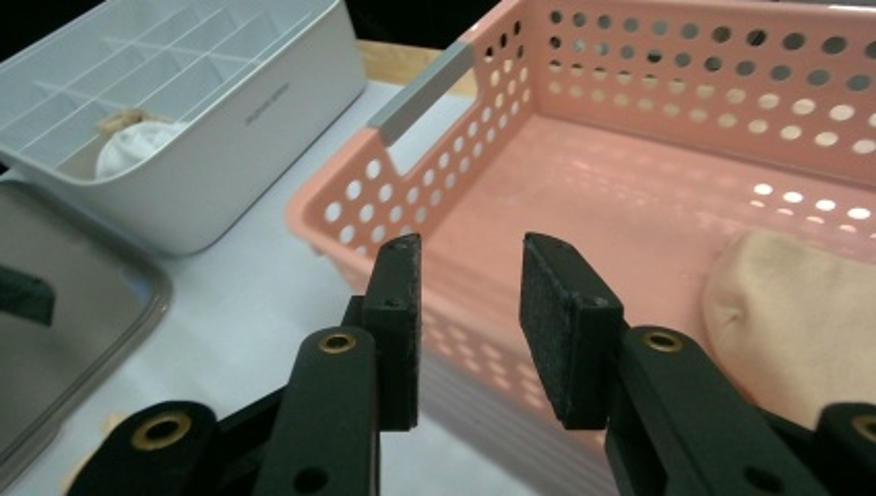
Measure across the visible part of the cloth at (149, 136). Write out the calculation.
True span: about 5.7 cm
Opposite edges: (98, 163), (179, 122)
Span in the image = sqrt((179 - 98)^2 + (163 - 122)^2) = 91 px
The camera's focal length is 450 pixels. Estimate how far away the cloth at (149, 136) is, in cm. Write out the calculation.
Distance from the camera = focal length * true span / span in the image = 450 * 5.7 / 91 = 28.2 cm
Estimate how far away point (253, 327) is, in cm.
26.2
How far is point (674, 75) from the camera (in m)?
0.250
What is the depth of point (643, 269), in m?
0.228
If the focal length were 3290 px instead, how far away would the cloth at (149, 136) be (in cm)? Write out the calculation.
Distance from the camera = focal length * true span / span in the image = 3290 * 5.7 / 91 = 206.1 cm
